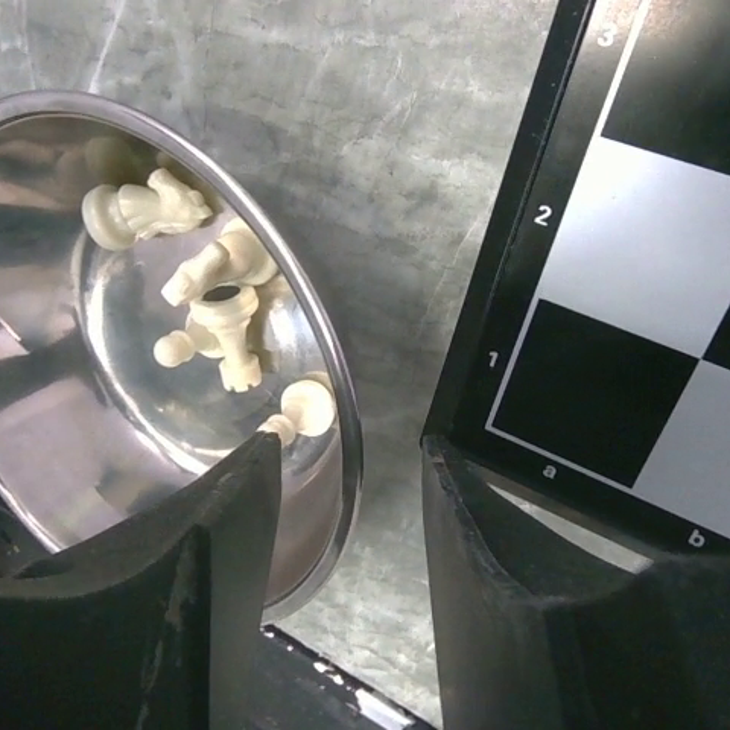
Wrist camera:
Query: Suppose a caption reads 'the white pawn at (131,212) appears on the right side of the small cream pawn at (306,418)'. Is the caption in error?
Result: yes
Query: If one arm comes in from the left edge of the photo and another from the right, which arm is nearer to the white pawn at (131,212), left or right?
Result: left
